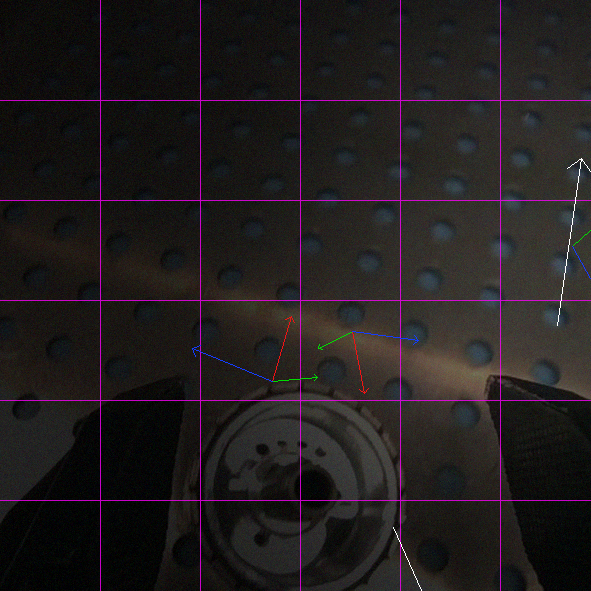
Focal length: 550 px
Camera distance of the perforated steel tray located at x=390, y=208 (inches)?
6.0

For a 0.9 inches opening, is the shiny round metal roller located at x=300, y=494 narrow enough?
No.

